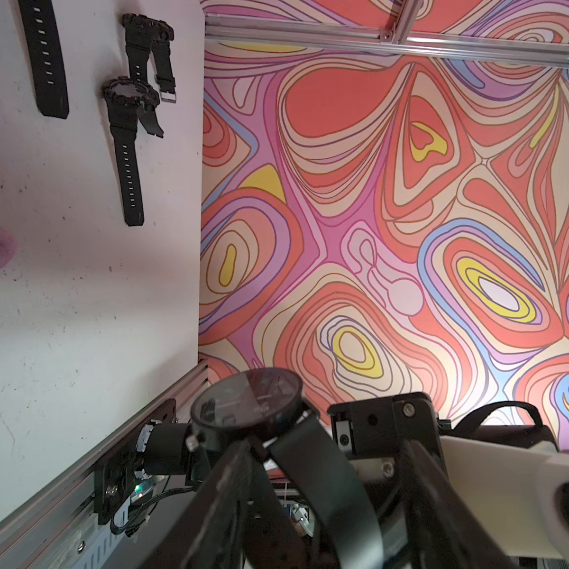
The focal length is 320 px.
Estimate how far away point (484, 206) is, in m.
0.789
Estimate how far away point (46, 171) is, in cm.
27.4
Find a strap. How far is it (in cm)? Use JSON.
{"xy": [319, 484], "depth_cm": 9.3}
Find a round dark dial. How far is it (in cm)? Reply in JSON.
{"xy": [249, 406], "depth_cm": 10.5}
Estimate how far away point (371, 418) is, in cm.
19.3
